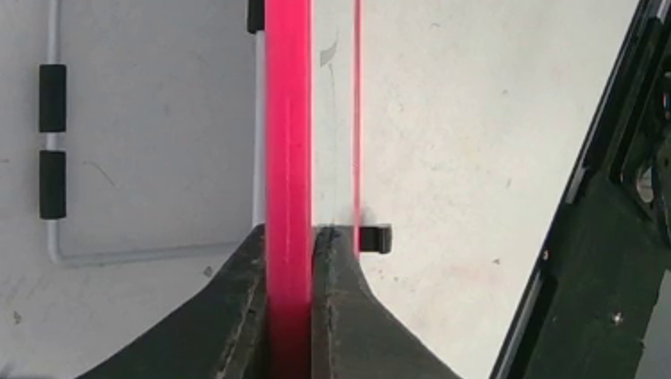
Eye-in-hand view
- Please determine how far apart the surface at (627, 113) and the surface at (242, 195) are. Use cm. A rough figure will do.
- That's roughly 34 cm.
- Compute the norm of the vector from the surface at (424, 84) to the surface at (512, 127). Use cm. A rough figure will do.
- ~9 cm
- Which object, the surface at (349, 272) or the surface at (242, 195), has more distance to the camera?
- My answer is the surface at (242, 195).
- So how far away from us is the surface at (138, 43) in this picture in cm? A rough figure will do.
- It's about 33 cm away.
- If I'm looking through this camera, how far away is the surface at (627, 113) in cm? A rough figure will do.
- Maybe 58 cm.
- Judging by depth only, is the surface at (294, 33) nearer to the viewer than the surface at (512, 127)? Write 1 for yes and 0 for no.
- 1
